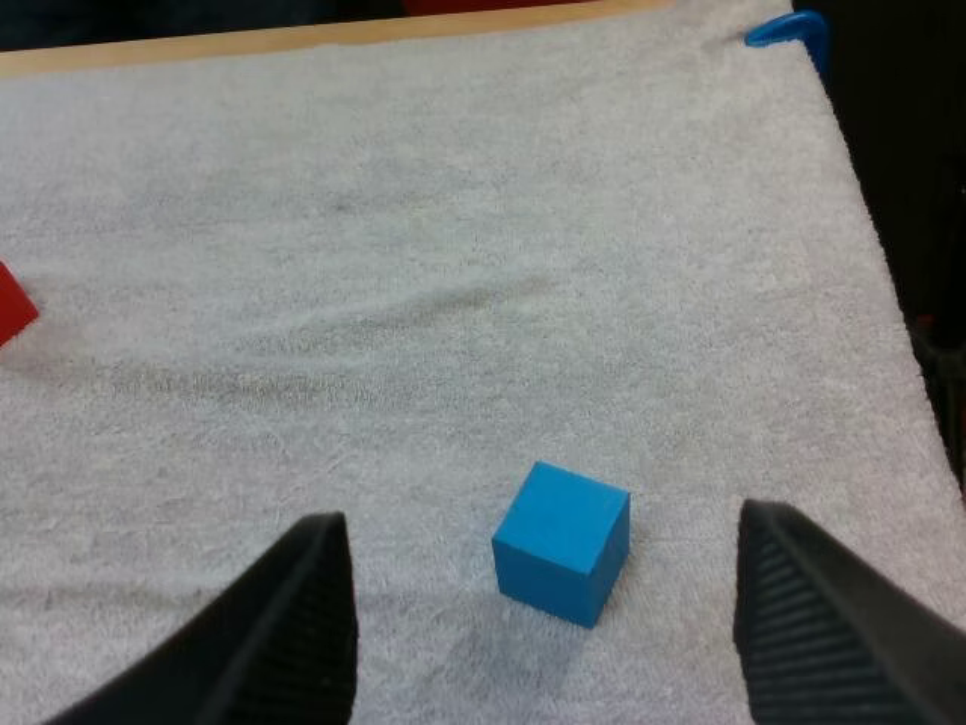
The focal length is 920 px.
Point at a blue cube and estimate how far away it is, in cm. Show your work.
Position in the image: (562, 541)
Opposite edges: (535, 608), (587, 477)
Span in pixels = sqrt((587 - 535)^2 + (608 - 477)^2) = 141 px
Actual span: about 5.4 cm
Depth = focal length * actual span / span in pixels = 920 * 5.4 / 141 = 35.2 cm
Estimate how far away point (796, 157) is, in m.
0.526
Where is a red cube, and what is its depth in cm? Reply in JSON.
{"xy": [12, 307], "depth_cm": 48.4}
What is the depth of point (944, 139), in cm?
99.2
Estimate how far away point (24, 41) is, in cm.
77.1
